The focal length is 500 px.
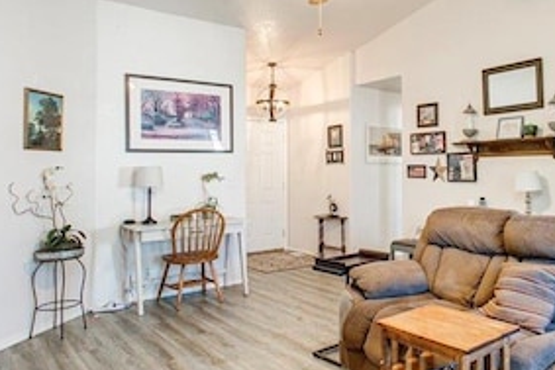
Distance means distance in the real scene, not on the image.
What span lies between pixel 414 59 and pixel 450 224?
2.51 metres

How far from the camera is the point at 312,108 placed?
23.8 ft

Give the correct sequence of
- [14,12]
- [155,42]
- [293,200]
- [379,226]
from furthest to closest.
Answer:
[293,200]
[379,226]
[155,42]
[14,12]

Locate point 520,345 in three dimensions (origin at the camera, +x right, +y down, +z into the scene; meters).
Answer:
(1.09, 0.72, 2.06)

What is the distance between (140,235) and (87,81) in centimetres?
147

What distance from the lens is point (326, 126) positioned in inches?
275

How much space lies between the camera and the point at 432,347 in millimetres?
1943

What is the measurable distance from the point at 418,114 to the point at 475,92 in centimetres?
74

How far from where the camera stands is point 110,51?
5109mm

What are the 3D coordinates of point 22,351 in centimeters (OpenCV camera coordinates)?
(-169, 116, 411)

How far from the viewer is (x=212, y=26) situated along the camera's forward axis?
551cm

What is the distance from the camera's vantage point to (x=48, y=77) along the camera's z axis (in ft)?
14.9

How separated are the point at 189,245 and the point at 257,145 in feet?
10.2

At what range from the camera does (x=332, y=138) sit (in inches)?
272

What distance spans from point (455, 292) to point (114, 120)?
362 cm

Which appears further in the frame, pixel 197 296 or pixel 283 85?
pixel 283 85

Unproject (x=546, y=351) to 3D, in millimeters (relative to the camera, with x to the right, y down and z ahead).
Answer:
(1188, 740, 2011)

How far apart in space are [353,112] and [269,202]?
229 cm

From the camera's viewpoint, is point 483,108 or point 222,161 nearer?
point 483,108

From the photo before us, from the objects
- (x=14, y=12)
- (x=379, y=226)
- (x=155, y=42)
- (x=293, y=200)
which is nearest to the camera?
(x=14, y=12)

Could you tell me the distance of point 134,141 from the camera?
5.25m

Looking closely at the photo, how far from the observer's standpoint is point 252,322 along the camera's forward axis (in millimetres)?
4409
